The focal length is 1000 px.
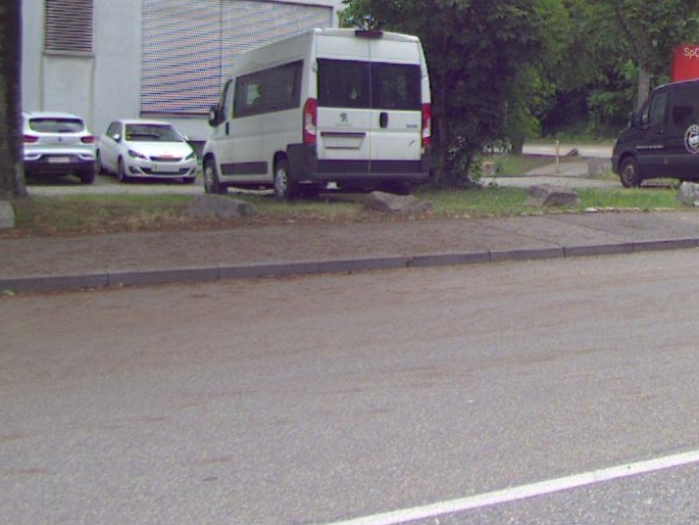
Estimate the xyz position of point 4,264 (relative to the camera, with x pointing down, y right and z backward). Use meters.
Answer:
(-0.02, -3.05, -9.61)

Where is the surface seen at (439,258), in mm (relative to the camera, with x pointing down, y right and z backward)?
(-41, 975, -10839)

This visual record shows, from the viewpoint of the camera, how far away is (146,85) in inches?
1149

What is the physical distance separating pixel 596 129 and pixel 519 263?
56295 mm

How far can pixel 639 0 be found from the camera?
85.1 ft

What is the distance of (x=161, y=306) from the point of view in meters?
8.42

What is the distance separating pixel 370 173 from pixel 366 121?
0.72 meters

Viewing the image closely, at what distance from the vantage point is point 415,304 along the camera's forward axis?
833 cm

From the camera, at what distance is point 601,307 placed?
8.10 meters

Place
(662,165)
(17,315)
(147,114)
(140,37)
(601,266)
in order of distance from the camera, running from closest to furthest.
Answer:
(17,315), (601,266), (662,165), (147,114), (140,37)

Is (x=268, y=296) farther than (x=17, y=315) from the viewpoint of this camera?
Yes

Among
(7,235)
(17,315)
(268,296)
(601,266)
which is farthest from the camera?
(7,235)

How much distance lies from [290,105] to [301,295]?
618 cm

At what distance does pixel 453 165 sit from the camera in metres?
18.9

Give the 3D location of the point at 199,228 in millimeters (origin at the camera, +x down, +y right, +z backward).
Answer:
(-400, -1678, -11883)

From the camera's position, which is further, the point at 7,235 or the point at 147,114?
the point at 147,114

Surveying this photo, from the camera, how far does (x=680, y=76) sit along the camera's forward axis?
28600mm

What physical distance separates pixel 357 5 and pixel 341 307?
36.8 feet

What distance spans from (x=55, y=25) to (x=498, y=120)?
14463mm

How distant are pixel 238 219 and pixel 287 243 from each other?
1643 mm

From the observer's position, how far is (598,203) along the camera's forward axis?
1474cm

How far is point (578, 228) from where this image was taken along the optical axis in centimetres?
1218

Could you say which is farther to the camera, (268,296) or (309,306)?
(268,296)
